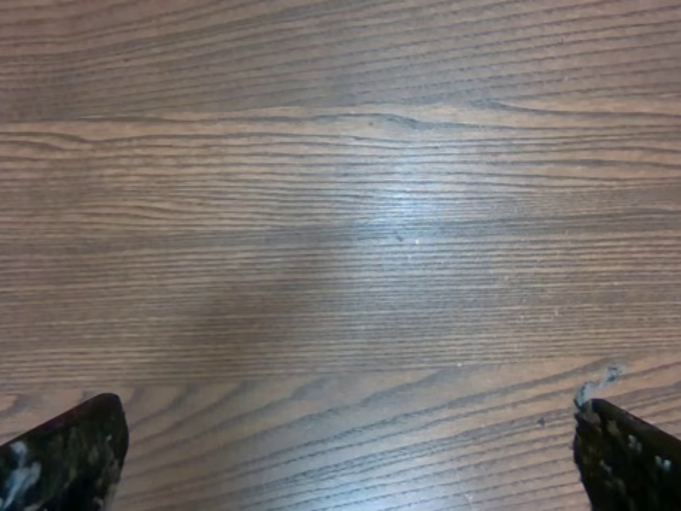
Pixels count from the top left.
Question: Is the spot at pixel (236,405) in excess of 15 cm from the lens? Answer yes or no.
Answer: Yes

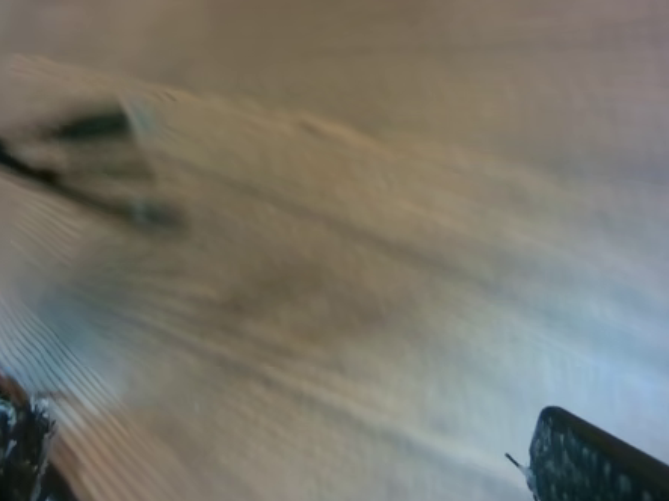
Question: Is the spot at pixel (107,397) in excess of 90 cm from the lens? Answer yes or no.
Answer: No

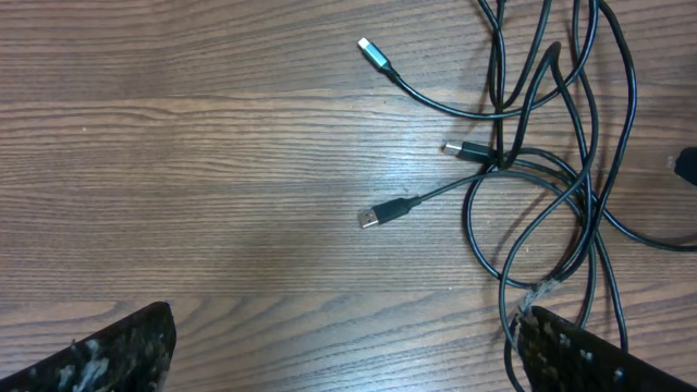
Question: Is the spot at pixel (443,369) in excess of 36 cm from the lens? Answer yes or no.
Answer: No

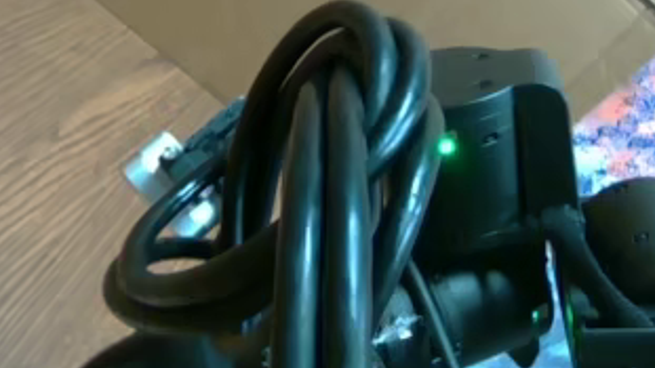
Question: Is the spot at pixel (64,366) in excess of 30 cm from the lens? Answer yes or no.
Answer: Yes

